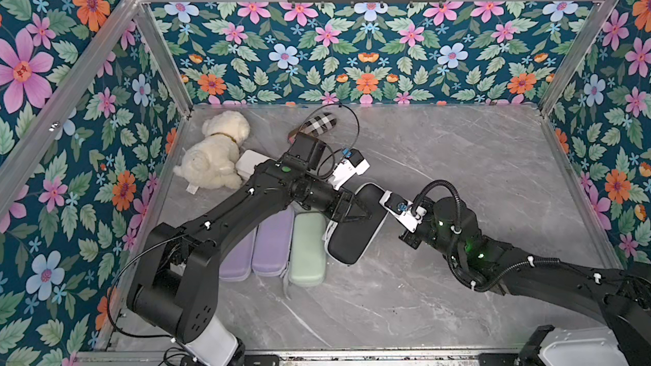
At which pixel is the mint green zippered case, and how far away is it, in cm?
(308, 265), 86.5 cm
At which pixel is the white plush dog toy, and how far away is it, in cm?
(213, 160), 98.9 cm
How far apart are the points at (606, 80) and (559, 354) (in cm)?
72.2
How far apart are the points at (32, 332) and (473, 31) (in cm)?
119.5
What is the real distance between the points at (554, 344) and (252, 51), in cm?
99.0
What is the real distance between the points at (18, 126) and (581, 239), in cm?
122.9
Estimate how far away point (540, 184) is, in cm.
105.1
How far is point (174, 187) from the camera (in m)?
1.03
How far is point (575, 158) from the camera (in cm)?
112.6
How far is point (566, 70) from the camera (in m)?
1.13
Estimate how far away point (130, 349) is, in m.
0.80
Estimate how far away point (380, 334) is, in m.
0.81
